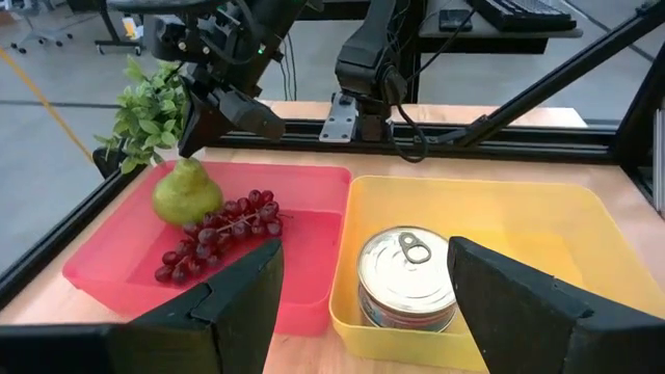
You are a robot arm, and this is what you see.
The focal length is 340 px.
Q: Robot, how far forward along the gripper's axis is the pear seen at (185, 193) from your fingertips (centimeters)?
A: 26.1 cm along the approach axis.
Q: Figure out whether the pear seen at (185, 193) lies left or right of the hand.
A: I'm going with left.
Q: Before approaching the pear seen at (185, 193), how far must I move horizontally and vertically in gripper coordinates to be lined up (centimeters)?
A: It's 18.2 cm left and 7.9 cm down.
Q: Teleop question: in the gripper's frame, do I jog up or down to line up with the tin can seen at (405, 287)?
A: You'd move down.
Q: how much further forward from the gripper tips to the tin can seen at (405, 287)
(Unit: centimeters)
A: Approximately 12.0 cm.
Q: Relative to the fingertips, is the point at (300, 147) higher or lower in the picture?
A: The point at (300, 147) is higher in the picture.
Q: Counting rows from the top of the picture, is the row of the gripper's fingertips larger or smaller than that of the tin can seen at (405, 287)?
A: The row number is smaller for the gripper's fingertips.
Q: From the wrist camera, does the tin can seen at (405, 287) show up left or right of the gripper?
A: It's right for the tin can seen at (405, 287).
